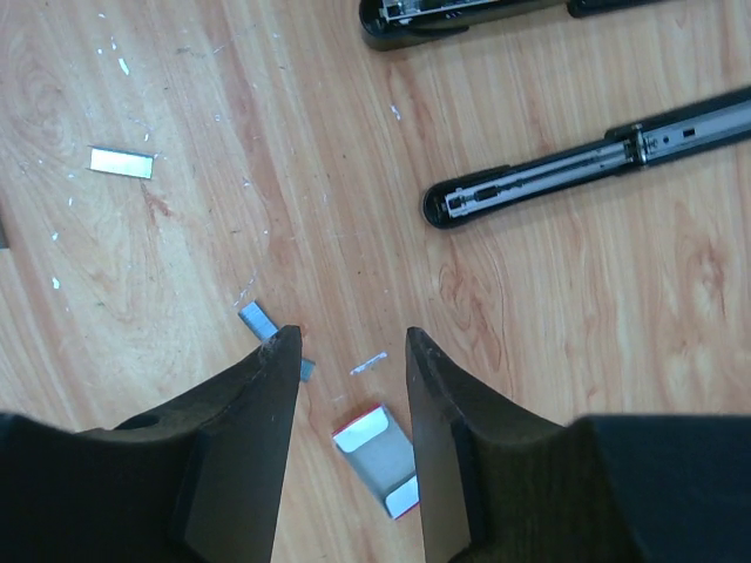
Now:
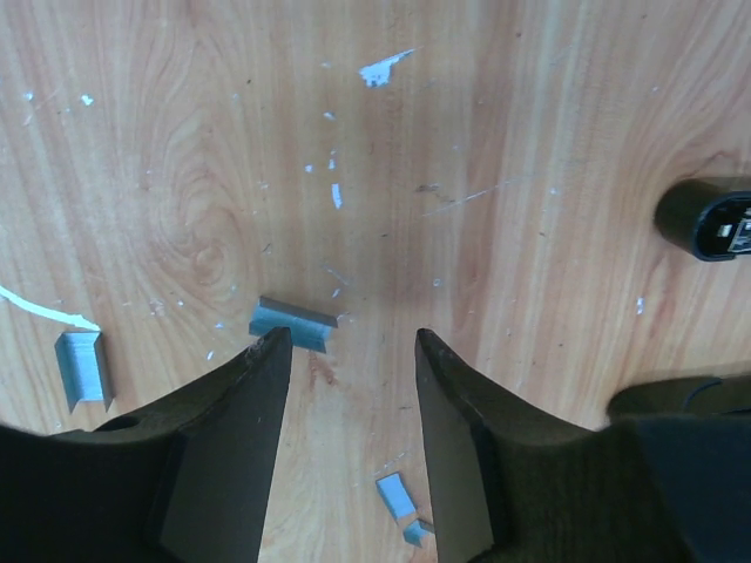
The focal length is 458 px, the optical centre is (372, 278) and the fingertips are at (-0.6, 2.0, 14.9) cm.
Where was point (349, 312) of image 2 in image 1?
[161, 151]
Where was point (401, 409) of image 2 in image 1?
[233, 233]
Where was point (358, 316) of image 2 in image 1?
[169, 153]
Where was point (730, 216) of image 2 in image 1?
out of view
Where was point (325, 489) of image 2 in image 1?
[197, 324]
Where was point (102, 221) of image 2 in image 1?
out of view
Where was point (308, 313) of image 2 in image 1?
[131, 154]
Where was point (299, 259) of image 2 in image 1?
[112, 115]
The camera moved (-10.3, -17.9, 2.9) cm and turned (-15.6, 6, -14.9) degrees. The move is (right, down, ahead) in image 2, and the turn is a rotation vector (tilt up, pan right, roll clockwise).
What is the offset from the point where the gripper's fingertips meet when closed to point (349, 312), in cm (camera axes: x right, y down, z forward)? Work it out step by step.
Match in image 1: (161, 151)
Lens distortion: small
With the camera's turn undone = (161, 151) rotated by (15.6, -6, 14.9) degrees = (130, -81)
Disparity in y = -81 - 312 = -393 px
Pixels from centre = -81 - 278 = -359 px
Depth = (focal length * move down - pixels from centre * move ahead) / disparity = (458 * (-17.9) - (-359) * 2.9) / (-393) = (-8198.2 - (-1041.1)) / (-393) = -7157.1 / (-393) = 18.2 cm
Right of the camera = (x - centre x) * depth / focal length = (349 - 372) * 18.2 / 458 = -0.9 cm
Down from the camera = (y - centre y) * depth / focal length = (312 - 278) * 18.2 / 458 = 1.4 cm
From the fingertips = (right, down, depth) - fingertips = (-0.9, 1.4, 18.2) - (-0.6, 2.0, 14.9) = (-0.3, -0.6, 3.3) cm
Between the fingers? no
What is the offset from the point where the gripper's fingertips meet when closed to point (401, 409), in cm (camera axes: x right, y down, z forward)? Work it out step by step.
Match in image 1: (233, 233)
Lens distortion: small
With the camera's turn undone = (233, 233) rotated by (15.6, -6, 14.9) degrees = (201, 51)
Disparity in y = 51 - 409 = -358 px
Pixels from centre = 51 - 278 = -227 px
Depth = (focal length * move down - pixels from centre * move ahead) / disparity = (458 * (-17.9) - (-227) * 2.9) / (-358) = (-8198.2 - (-658.3)) / (-358) = -7539.9 / (-358) = 21.1 cm
Right of the camera = (x - centre x) * depth / focal length = (401 - 372) * 21.1 / 458 = 1.3 cm
Down from the camera = (y - centre y) * depth / focal length = (409 - 278) * 21.1 / 458 = 6.0 cm
From the fingertips = (right, down, depth) - fingertips = (1.3, 6.0, 21.1) - (-0.6, 2.0, 14.9) = (1.9, 4.0, 6.2) cm
Between the fingers? no
